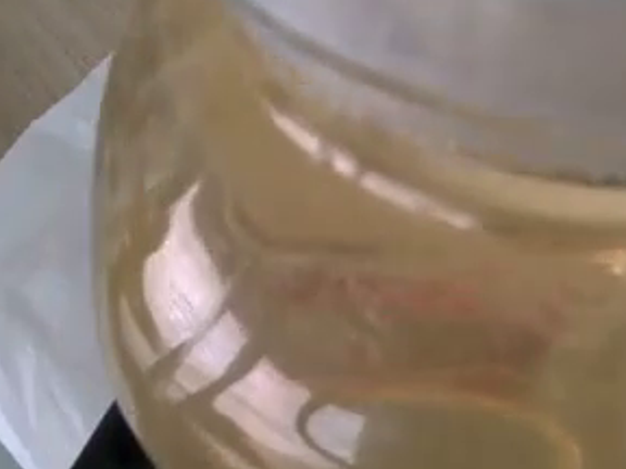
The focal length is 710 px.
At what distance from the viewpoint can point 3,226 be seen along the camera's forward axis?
8.96 inches

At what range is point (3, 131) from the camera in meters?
0.31

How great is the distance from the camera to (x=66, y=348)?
19.7 centimetres

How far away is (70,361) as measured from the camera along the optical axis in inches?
7.58

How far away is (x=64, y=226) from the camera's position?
0.24 m

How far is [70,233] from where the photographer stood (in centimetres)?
23.7

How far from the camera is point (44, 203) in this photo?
240 millimetres

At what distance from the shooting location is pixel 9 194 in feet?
0.77

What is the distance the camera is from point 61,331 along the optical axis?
203mm
